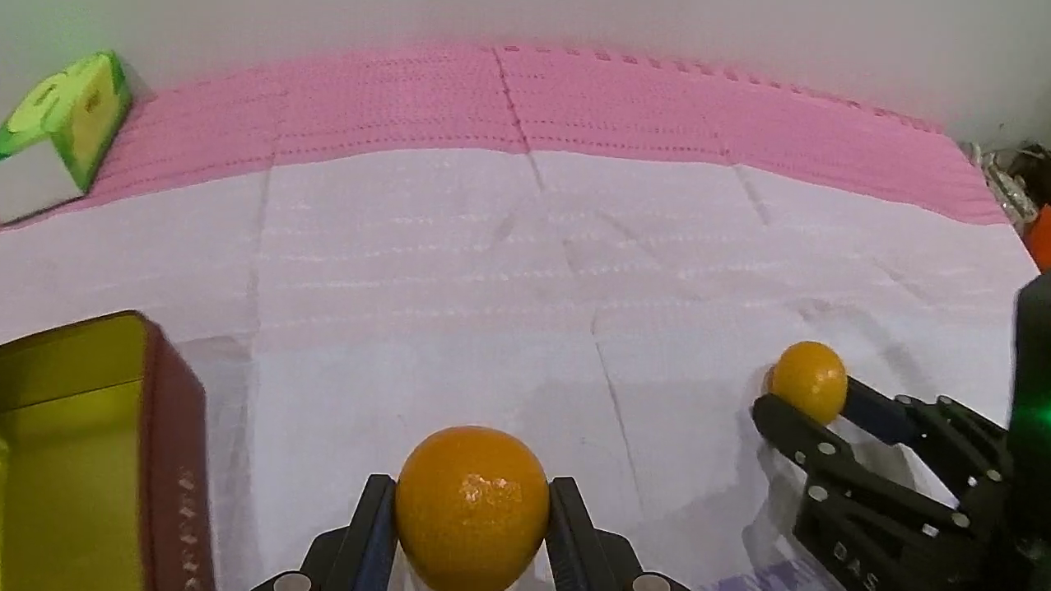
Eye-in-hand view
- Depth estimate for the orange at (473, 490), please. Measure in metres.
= 0.101
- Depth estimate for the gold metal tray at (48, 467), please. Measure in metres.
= 0.168
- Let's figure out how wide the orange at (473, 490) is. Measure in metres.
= 0.033
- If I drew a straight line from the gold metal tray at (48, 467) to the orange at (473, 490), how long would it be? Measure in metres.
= 0.206
